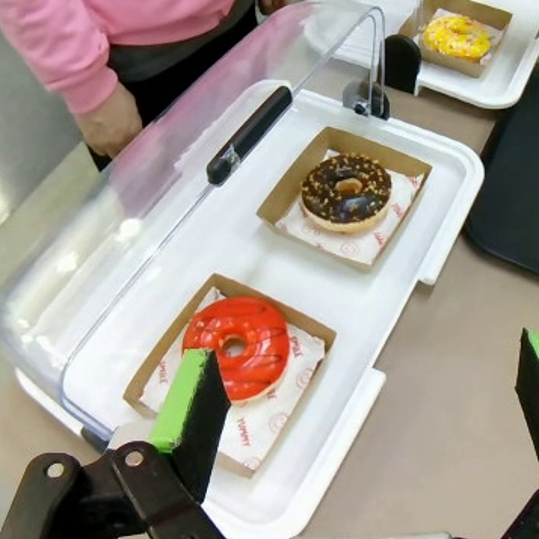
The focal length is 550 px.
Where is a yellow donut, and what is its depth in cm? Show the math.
Position in the image: (455, 36)
Endpoints: (426, 27), (490, 45)
Size in the image = √((490 - 426)² + (45 - 27)²) = 66 px
Physical size ≈ 9.2 cm
Distance = focal length · physical size / size in the image = 550 · 9.2 / 66 = 76.7 cm
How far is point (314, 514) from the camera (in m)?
0.383
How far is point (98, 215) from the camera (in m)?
0.341
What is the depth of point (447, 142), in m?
0.604
